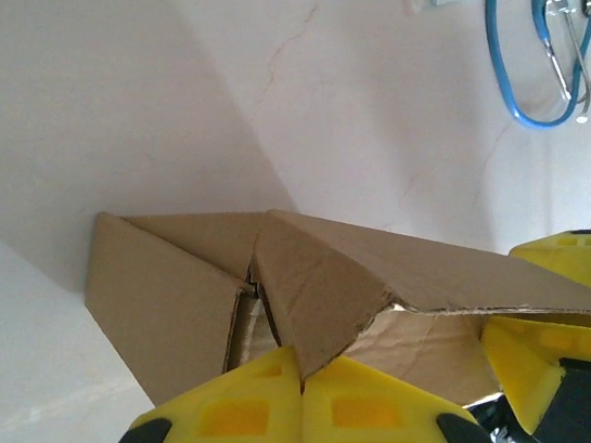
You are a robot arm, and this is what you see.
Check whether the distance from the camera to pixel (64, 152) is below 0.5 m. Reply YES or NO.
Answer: YES
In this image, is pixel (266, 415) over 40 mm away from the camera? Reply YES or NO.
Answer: YES
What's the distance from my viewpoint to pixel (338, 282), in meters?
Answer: 0.089 m
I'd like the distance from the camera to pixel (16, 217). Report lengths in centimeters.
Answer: 20.6 cm
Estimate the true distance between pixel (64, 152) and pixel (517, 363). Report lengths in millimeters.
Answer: 227 mm
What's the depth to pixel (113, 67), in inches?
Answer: 8.8 in
